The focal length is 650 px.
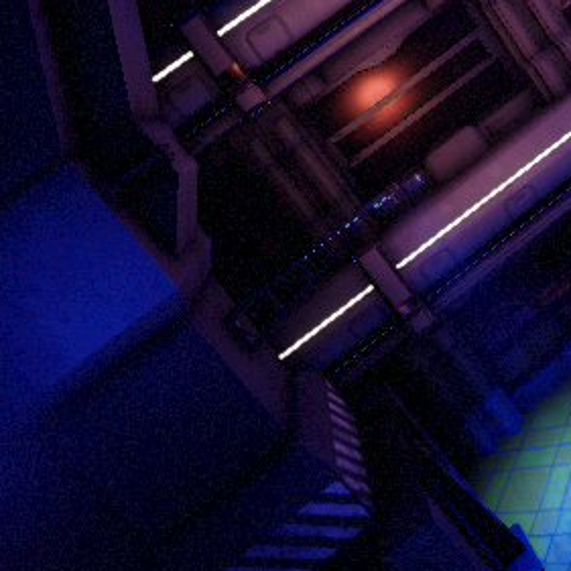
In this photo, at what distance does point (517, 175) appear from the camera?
34.4 feet

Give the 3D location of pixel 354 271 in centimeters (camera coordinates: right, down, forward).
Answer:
(121, -27, 1103)

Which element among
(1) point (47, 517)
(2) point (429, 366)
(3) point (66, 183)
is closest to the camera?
(3) point (66, 183)

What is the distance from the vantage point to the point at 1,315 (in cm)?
754

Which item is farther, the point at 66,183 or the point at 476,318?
the point at 476,318

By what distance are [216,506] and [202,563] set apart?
59 centimetres

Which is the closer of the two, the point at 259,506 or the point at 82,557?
the point at 259,506

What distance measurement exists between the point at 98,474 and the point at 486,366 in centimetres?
726

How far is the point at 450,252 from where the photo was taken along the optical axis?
10798 millimetres

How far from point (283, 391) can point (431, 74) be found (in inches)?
243

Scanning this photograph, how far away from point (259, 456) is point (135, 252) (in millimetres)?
2890

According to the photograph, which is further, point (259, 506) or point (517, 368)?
point (517, 368)

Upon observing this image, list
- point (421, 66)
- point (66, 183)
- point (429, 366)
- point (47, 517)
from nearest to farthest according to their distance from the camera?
point (66, 183)
point (47, 517)
point (421, 66)
point (429, 366)

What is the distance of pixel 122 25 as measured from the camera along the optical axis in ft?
25.8

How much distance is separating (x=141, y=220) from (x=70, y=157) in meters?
1.04

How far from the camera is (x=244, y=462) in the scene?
8.40 m

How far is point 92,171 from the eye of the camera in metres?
7.57

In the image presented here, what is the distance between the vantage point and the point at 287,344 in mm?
11220

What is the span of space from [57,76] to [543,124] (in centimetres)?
748

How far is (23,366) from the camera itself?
7.68 metres

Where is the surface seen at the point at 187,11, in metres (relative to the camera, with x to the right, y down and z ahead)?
(-1.46, -4.22, 9.95)

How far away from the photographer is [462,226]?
1065 centimetres

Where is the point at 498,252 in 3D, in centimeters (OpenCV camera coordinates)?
(380, -57, 1111)
